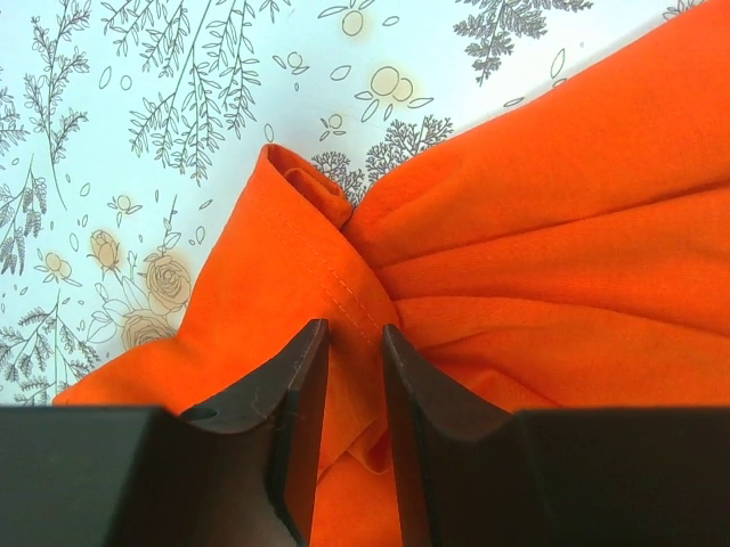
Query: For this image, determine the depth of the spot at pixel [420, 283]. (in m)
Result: It's 0.164 meters away.
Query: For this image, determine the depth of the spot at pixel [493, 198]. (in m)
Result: It's 0.146 meters away.
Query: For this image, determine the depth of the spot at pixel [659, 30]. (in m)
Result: It's 0.129 meters away.
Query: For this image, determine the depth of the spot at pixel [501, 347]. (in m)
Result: It's 0.152 meters away.
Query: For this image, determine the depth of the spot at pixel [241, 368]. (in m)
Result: It's 0.185 meters away.
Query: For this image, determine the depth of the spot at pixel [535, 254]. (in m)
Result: It's 0.146 meters away.
